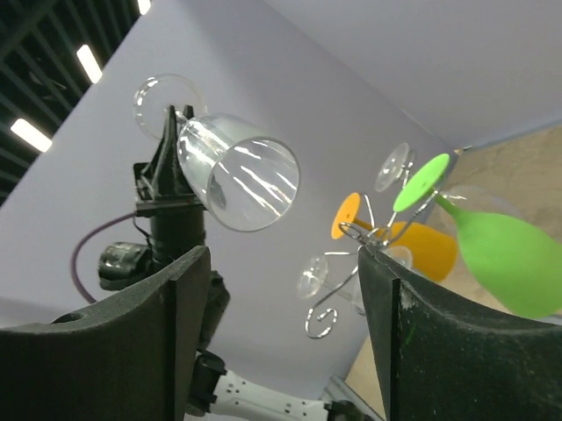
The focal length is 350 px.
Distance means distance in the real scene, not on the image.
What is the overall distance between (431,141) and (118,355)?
3.575ft

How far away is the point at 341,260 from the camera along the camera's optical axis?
0.925 meters

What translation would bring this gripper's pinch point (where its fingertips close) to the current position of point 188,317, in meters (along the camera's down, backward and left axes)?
(0.019, 0.034, 0.032)

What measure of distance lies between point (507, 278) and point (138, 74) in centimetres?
88.1

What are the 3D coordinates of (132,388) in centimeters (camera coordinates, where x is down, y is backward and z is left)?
(3.8, -7.5, 3.4)

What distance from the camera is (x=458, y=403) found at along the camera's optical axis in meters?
0.069

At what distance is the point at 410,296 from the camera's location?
3.52 inches

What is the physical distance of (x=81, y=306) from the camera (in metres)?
0.805

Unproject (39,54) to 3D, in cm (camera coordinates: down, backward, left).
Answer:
(-109.3, -231.9, 168.8)

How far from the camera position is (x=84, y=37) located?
2.581 meters

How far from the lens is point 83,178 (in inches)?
32.11

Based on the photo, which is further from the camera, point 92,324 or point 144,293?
point 144,293

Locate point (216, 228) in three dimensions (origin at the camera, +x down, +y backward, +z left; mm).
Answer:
(33, -860, 175)

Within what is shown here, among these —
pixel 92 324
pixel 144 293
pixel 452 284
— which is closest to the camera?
pixel 92 324

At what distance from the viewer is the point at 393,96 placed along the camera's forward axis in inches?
38.60

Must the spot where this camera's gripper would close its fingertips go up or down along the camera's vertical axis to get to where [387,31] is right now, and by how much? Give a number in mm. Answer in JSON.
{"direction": "up", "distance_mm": 443}

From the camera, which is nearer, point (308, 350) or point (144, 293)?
point (144, 293)

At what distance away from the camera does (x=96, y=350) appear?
0.060m

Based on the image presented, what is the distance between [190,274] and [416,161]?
0.992 meters

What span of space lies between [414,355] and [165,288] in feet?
0.225

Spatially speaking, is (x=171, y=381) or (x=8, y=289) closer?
(x=171, y=381)

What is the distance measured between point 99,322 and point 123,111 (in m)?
0.896

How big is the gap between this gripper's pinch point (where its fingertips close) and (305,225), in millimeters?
762

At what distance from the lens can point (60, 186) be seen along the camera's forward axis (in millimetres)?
804

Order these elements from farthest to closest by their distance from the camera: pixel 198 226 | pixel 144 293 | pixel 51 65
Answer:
pixel 51 65 → pixel 198 226 → pixel 144 293

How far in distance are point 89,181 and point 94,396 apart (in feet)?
2.881

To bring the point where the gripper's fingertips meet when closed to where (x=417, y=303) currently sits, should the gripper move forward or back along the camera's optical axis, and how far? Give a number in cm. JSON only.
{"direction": "back", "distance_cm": 6.5}
